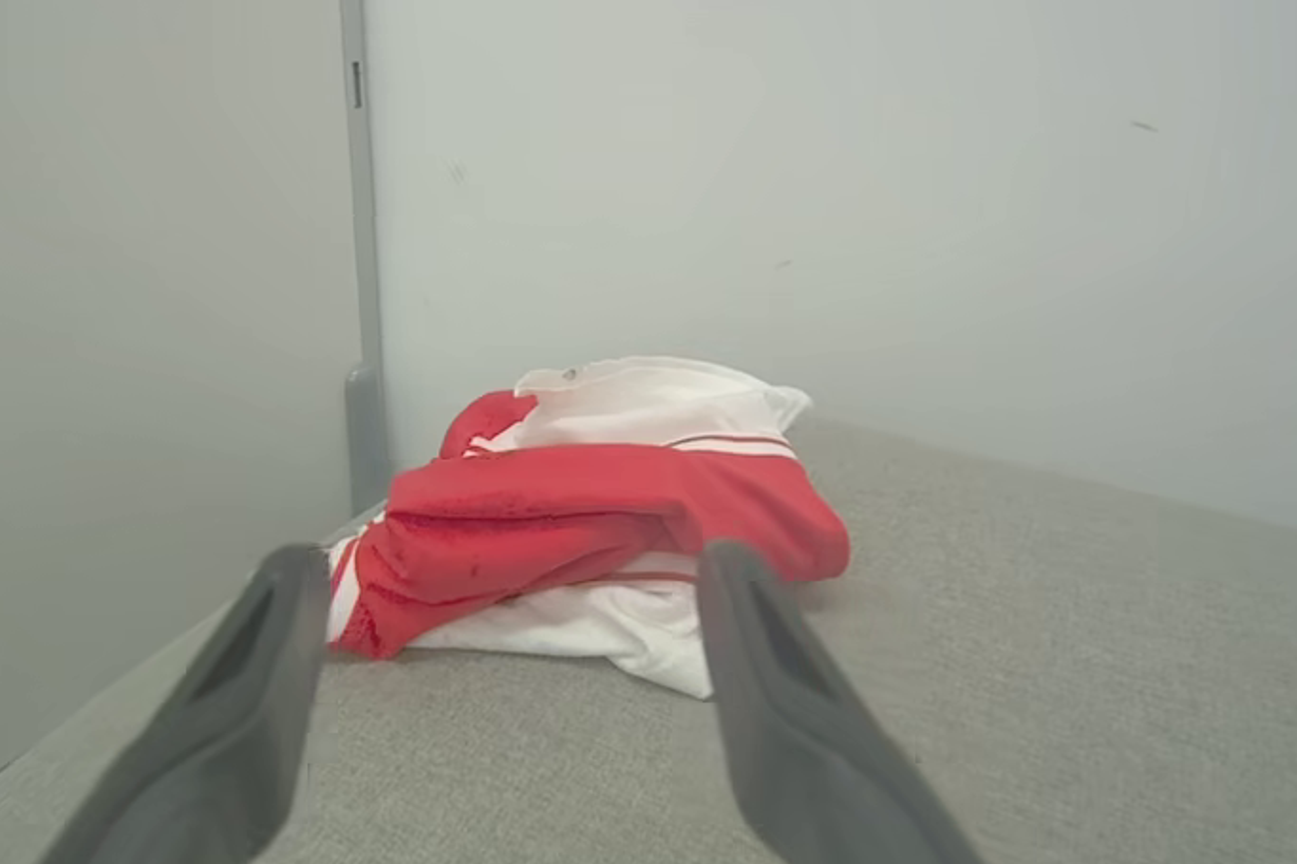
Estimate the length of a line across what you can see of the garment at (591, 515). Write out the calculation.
True size ≈ 16.5 cm
Opposite edges: (392, 491), (848, 547)
Size in pixels = √((848 - 392)² + (547 - 491)²) = 459 px
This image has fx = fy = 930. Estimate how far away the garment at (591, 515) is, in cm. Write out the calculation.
Depth = focal length · true size / size in pixels = 930 · 16.5 / 459 = 33.4 cm
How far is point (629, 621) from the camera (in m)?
0.324
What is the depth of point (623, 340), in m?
0.800
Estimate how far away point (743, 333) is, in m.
0.741
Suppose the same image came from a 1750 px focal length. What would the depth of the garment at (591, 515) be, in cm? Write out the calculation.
Depth = focal length · true size / size in pixels = 1750 · 16.5 / 459 = 62.9 cm
